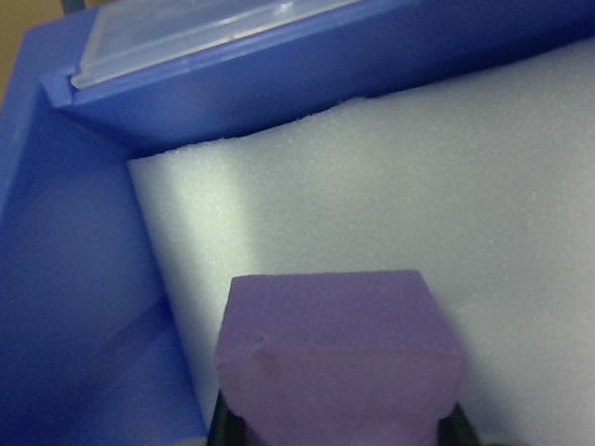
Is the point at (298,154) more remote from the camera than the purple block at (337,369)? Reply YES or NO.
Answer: YES
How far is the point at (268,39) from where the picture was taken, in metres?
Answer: 0.156 metres
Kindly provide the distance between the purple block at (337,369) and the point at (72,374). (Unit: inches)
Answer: 3.0 inches
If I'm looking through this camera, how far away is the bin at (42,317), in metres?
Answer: 0.147 metres
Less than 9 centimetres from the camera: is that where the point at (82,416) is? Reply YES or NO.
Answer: NO
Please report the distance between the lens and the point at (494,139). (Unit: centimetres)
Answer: 19.0 centimetres
